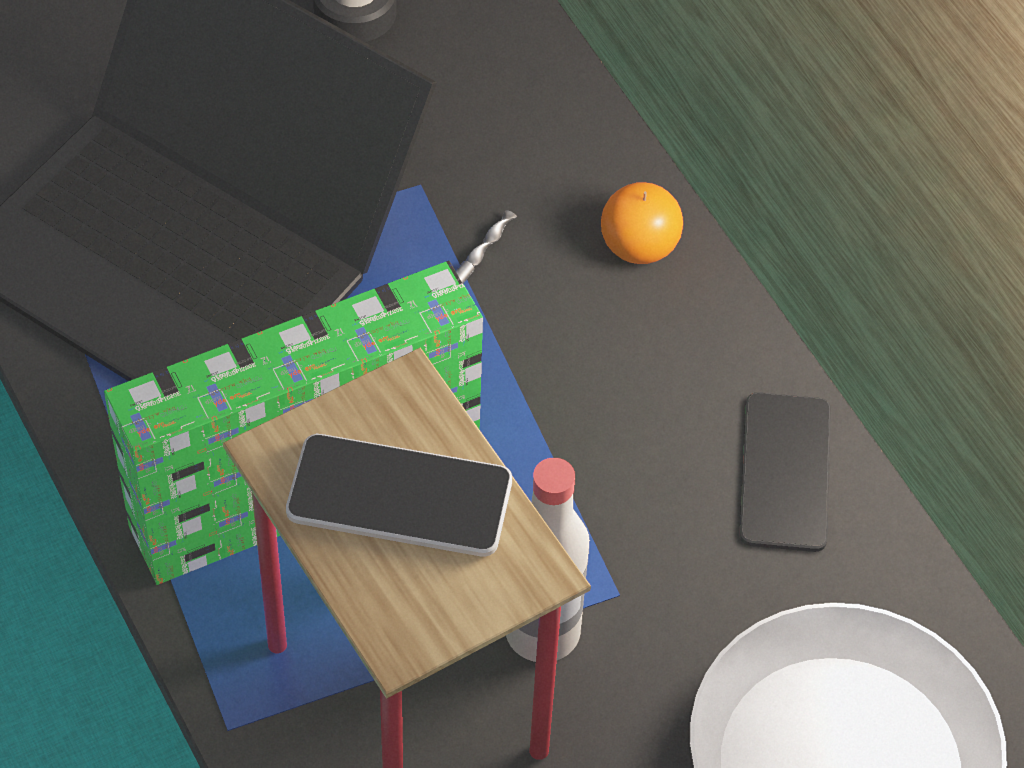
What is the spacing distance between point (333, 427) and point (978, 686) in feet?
1.808

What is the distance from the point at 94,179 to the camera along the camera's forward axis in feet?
7.592

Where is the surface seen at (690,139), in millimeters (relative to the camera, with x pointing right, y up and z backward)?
(194, 266, -2857)

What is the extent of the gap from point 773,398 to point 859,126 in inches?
15.04

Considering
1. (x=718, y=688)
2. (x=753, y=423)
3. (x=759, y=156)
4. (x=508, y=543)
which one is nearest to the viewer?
(x=508, y=543)

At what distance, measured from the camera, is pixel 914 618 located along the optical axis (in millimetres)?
2106

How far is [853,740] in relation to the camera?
6.691 feet

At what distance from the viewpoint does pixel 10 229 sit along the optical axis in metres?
2.282

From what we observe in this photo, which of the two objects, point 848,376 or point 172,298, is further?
point 848,376

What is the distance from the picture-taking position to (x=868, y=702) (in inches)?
81.03

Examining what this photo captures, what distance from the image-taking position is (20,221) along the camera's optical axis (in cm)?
228.7

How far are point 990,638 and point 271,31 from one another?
2.585 ft

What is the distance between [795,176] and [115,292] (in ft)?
2.472

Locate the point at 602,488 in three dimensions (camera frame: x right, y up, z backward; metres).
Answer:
(0.075, -0.086, -2.166)

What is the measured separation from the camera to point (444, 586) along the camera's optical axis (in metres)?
1.790

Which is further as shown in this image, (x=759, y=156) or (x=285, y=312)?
(x=759, y=156)

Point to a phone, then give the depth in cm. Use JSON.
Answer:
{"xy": [399, 494], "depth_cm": 182.0}

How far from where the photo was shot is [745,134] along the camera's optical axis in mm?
2720
